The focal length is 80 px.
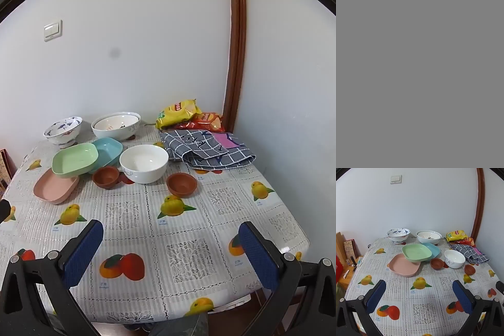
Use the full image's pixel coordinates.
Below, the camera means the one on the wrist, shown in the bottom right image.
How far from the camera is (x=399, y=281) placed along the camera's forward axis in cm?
31.4

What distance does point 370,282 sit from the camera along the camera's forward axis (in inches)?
10.99

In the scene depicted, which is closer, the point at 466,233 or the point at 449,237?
the point at 449,237

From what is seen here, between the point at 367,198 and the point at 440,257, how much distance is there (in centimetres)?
76.1

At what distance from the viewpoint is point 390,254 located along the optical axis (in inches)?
18.17

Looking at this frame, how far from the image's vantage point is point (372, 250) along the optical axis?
0.486 meters

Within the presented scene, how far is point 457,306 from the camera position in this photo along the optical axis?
223 mm

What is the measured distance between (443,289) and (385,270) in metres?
0.282

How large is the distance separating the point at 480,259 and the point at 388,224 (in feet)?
2.534

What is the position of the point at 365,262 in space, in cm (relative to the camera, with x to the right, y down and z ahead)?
(-31.6, 5.5, 38.1)

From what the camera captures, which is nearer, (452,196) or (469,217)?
(452,196)

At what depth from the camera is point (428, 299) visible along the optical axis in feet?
0.821

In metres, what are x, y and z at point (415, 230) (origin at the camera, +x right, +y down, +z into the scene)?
(-0.034, -0.189, 0.680)

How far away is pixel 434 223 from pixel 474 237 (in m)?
0.485

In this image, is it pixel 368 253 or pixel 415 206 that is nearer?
pixel 368 253

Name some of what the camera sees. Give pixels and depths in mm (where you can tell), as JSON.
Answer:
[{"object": "pink plate", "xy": [404, 267], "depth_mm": 379}, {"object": "blue plate", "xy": [432, 248], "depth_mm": 504}, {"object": "folded checked cloth", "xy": [470, 253]}, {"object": "large white bowl", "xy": [429, 236]}, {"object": "wooden side table", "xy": [348, 275]}, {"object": "blue-patterned bowl", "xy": [398, 235]}]

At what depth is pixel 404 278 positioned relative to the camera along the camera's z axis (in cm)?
32.5

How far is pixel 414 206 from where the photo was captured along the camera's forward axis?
1.872 feet
